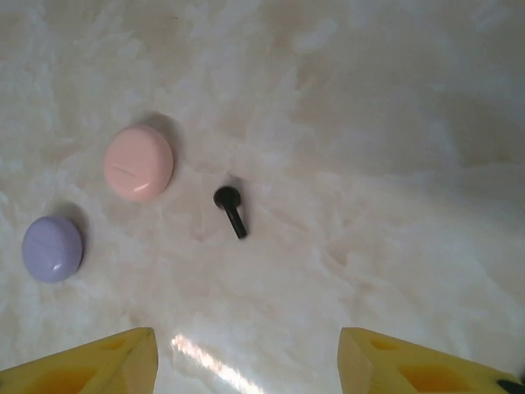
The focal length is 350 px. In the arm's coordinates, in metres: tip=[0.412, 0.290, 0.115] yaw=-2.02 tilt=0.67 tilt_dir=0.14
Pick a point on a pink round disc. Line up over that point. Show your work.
Pink round disc: pixel (138, 157)
Where the gripper would land: (323, 295)
Error right in the image ≈ -0.107 m
Error up in the image ≈ 0.082 m
Image right, in the arm's axes = (cos(yaw), sin(yaw)) = (cos(-2.02), sin(-2.02)) = (-0.434, -0.901)
Image up, in the arm's axes = (-sin(yaw), cos(yaw)) = (0.901, -0.434)
Move = error right × image right + error up × image up = -0.107 × (-0.434, -0.901) + 0.082 × (0.901, -0.434) = (0.120, 0.061) m
New position = tip + move = (0.412, 0.290) + (0.120, 0.061) = (0.532, 0.351) m
Length of the move = √(0.120² + 0.061²) = 0.135 m
Lined up before the move (within 0.02 m)? 0.135 ≥ 0.02, so no
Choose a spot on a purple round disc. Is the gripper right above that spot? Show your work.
Purple round disc: pixel (51, 246)
Where the gripper would land: (323, 295)
Error right in the image ≈ -0.184 m
Error up in the image ≈ 0.028 m
Image right, in the arm's axes = (cos(yaw), sin(yaw)) = (cos(-2.02), sin(-2.02)) = (-0.434, -0.901)
Image up, in the arm's axes = (-sin(yaw), cos(yaw)) = (0.901, -0.434)
Move = error right × image right + error up × image up = -0.184 × (-0.434, -0.901) + 0.028 × (0.901, -0.434) = (0.105, 0.154) m
New position = tip + move = (0.412, 0.290) + (0.105, 0.154) = (0.517, 0.444) m
Length of the move = √(0.105² + 0.154²) = 0.186 m
Lined up (within 0.02 m)? 0.186 ≥ 0.02, so no
